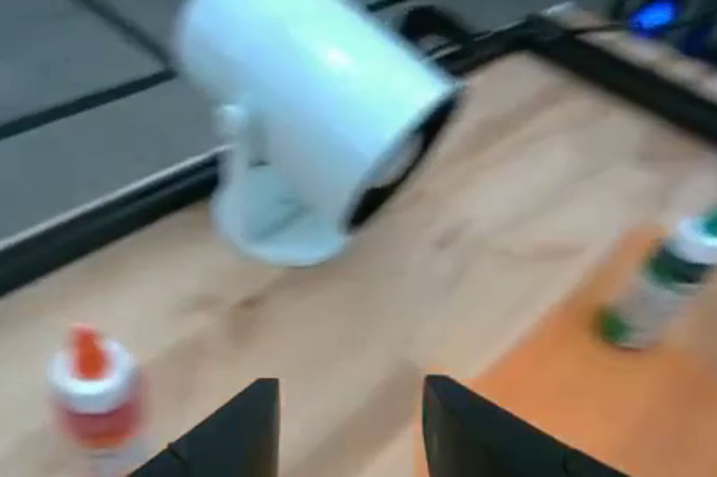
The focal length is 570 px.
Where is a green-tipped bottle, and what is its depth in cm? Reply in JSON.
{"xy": [698, 246], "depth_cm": 33.3}
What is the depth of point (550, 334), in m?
0.405
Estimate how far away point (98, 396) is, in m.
0.227
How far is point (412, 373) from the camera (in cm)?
37.0
